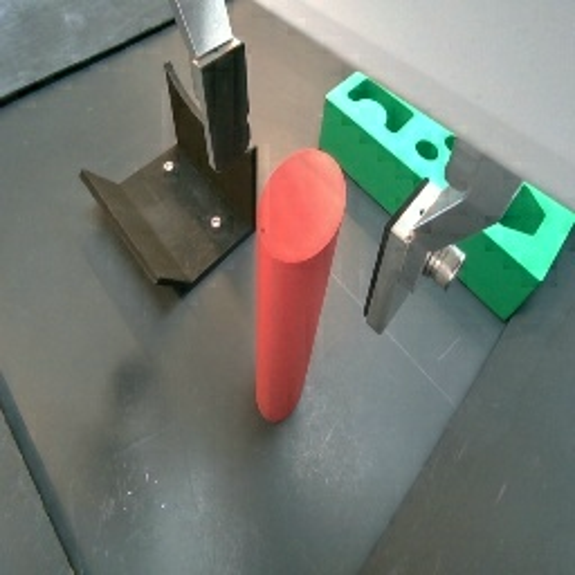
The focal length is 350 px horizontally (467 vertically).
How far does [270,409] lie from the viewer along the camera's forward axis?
249mm

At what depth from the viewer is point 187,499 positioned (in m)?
0.238

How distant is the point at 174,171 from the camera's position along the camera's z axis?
35.4 centimetres

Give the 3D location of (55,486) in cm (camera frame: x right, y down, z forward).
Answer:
(-15.4, 10.1, 23.6)

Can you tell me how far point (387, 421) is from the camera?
26.8 cm

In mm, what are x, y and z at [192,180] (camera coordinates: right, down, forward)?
(-89, -80, 351)

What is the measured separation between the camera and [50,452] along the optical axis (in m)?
0.244

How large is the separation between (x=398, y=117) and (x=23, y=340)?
1.257 ft

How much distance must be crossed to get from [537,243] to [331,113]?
8.08 inches

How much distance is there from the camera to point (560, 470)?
197 millimetres

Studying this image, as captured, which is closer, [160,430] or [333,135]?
[160,430]

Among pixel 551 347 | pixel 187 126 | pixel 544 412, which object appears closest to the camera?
pixel 544 412

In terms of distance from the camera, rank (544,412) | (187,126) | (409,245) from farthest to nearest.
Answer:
1. (187,126)
2. (544,412)
3. (409,245)

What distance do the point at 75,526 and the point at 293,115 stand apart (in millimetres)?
363

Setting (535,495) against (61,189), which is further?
(61,189)

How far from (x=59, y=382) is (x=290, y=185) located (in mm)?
224

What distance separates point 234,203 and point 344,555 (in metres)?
0.235

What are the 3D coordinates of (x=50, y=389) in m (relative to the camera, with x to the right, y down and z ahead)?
(-0.174, 0.058, 0.263)

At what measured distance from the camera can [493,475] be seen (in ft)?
0.708

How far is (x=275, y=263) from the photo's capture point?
5.57 inches

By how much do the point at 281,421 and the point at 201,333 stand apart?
8.6 centimetres

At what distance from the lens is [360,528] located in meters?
0.236
